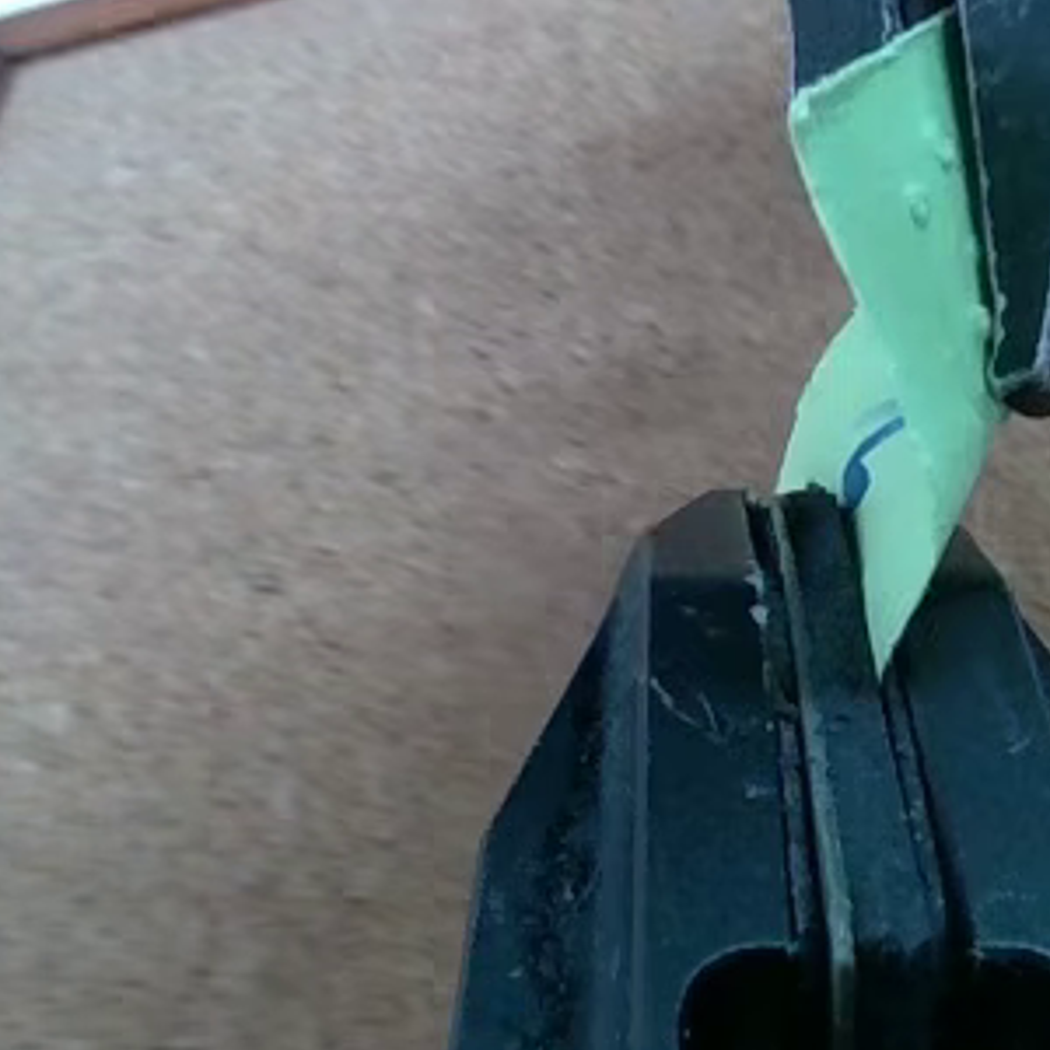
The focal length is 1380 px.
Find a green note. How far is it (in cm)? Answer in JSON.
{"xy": [904, 386], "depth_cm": 6.7}
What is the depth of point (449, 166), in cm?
22.4
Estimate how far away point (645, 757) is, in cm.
6.6
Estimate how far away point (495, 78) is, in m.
0.237
